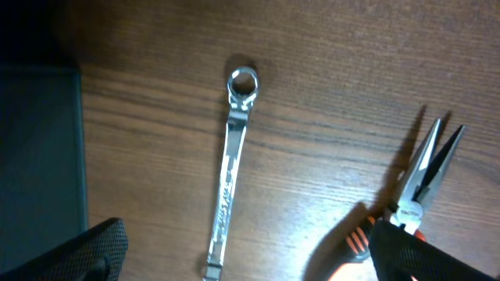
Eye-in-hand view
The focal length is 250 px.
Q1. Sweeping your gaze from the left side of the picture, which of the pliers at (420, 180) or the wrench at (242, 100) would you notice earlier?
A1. The wrench.

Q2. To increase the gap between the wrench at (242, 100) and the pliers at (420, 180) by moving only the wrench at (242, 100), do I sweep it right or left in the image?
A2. Left.

